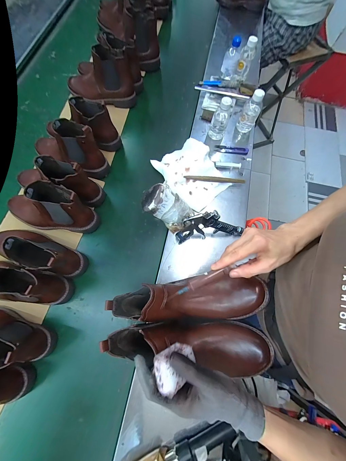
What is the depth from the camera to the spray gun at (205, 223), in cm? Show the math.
Opposite edges: (175, 237), (243, 228)
Real size parallel to the image plane ≈ 19.0 cm
Apparent size = sqrt((243 - 175)^2 + (237 - 228)^2) = 69 px
Focal length ≈ 190 px
Distance from the camera = focal length * real size / apparent size = 190 * 19.0 / 69 = 52.3 cm
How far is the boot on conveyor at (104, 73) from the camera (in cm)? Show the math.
Opposite edges: (67, 83), (133, 83)
Real size parallel to the image plane ≈ 24.4 cm
Apparent size = 133 - 67 = 66 px
Distance from the camera = focal length * real size / apparent size = 190 * 24.4 / 66 = 70.2 cm
